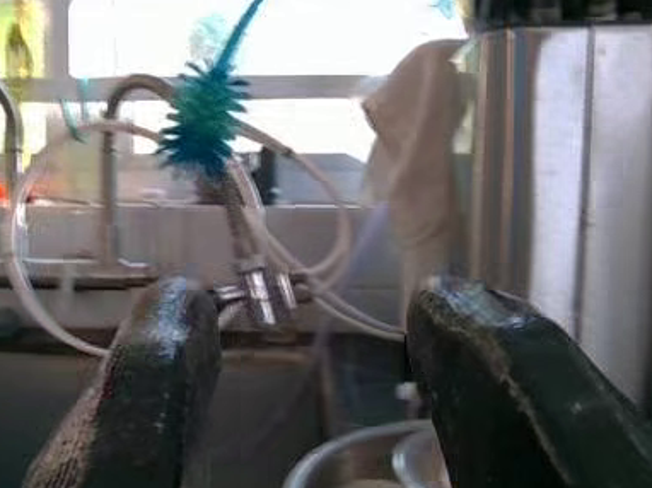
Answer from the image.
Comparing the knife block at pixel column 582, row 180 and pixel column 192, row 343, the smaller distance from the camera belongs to pixel column 192, row 343.
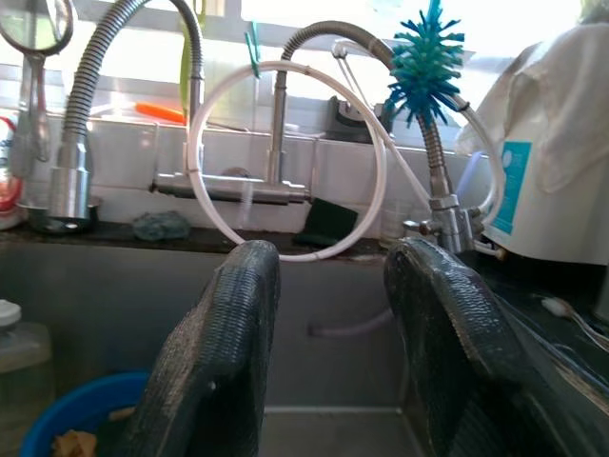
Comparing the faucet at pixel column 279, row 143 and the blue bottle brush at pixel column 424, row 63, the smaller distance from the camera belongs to the blue bottle brush.
